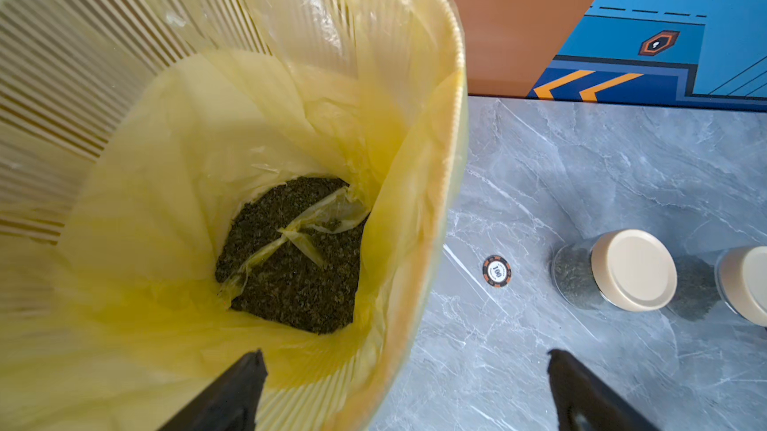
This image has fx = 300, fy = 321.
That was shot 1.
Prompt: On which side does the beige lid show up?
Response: right

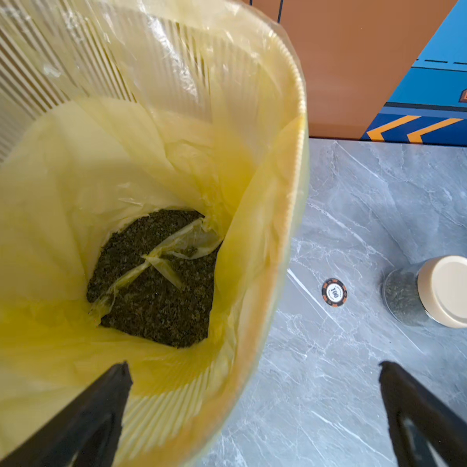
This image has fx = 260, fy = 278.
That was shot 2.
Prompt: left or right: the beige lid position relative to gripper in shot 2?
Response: right

